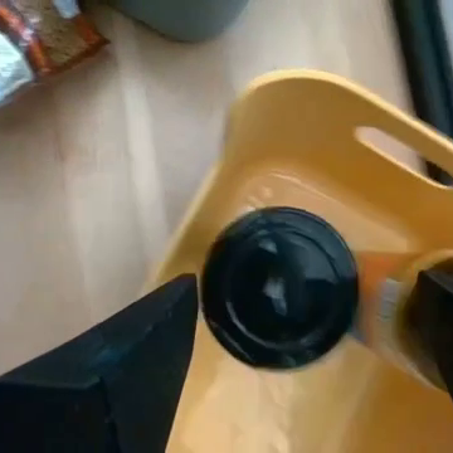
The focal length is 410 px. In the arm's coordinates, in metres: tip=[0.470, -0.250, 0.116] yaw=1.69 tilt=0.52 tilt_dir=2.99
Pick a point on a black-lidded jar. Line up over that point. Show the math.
Black-lidded jar: pixel (281, 274)
Going straight down, the gripper lands at: (301, 297)
Error right in the picture ~ -0.005 m
Error up in the picture ~ 0.006 m
Picture right, in the arm's axes = (cos(yaw), sin(yaw)) = (cos(1.69), sin(1.69)) = (-0.119, 0.993)
Picture up, in the arm's axes = (-sin(yaw), cos(yaw)) = (-0.993, -0.119)
Move = error right * picture right + error up * picture up = -0.005 * (-0.119, 0.993) + 0.006 * (-0.993, -0.119) = (-0.005, -0.006) m
New position = tip + move = (0.470, -0.250) + (-0.005, -0.006) = (0.465, -0.256) m
Distance to move = sqrt((-0.005)**2 + (-0.006)**2) = 0.008 m
Already lined up (within 0.02 m)? 0.008 < 0.02, so yes
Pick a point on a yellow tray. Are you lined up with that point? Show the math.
Yellow tray: pixel (347, 404)
Going straight down, the gripper lands at: (301, 297)
Error right in the picture ~ 0.053 m
Error up in the picture ~ -0.059 m
Picture right, in the arm's axes = (cos(yaw), sin(yaw)) = (cos(1.69), sin(1.69)) = (-0.119, 0.993)
Picture up, in the arm's axes = (-sin(yaw), cos(yaw)) = (-0.993, -0.119)
Move = error right * picture right + error up * picture up = 0.053 * (-0.119, 0.993) + (-0.059) * (-0.993, -0.119) = (0.052, 0.060) m
New position = tip + move = (0.470, -0.250) + (0.052, 0.060) = (0.522, -0.190) m
Distance to move = sqrt(0.052**2 + 0.060**2) = 0.079 m
Lined up (within 0.02 m)? 0.079 >= 0.02, so no
